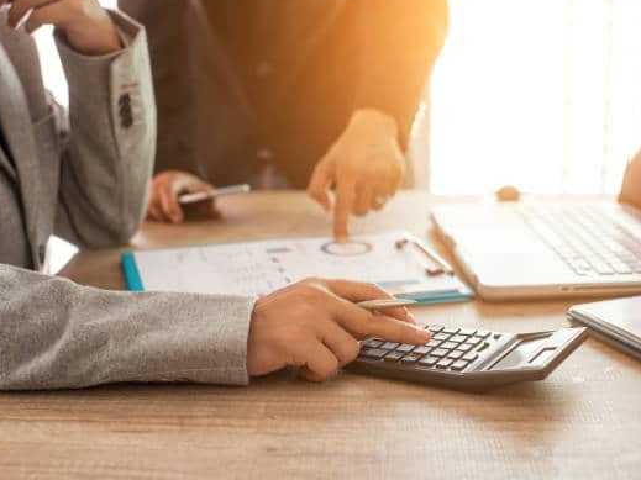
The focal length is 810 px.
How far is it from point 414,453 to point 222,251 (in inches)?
24.8

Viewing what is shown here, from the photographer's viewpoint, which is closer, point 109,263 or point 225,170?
point 109,263

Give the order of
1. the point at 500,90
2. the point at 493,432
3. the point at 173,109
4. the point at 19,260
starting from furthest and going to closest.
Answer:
1. the point at 500,90
2. the point at 173,109
3. the point at 19,260
4. the point at 493,432

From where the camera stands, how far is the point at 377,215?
4.64 feet

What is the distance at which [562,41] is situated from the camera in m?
2.99

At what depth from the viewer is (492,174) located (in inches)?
126

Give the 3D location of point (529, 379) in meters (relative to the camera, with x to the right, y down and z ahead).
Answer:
(0.18, 0.12, 0.69)

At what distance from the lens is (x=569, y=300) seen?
3.16 ft

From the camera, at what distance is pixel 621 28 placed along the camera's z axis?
9.84 ft

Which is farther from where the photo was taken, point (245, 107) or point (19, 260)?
point (245, 107)

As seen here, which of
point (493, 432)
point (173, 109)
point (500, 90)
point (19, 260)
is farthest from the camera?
point (500, 90)

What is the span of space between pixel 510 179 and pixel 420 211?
189cm

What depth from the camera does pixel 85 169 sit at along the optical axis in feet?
4.23

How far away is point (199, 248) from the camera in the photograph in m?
1.21

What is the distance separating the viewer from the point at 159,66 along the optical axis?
5.64 ft

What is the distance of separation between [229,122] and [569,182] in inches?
72.7

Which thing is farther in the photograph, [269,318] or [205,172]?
[205,172]

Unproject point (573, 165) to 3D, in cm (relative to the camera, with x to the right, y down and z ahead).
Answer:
(100, -29, 323)

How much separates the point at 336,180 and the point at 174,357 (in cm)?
67

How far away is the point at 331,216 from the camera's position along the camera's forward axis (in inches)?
56.2

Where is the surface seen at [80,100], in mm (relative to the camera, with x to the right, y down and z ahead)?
(-362, -211, 1220)

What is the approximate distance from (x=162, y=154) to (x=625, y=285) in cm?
100

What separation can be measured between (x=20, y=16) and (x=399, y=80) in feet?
2.50
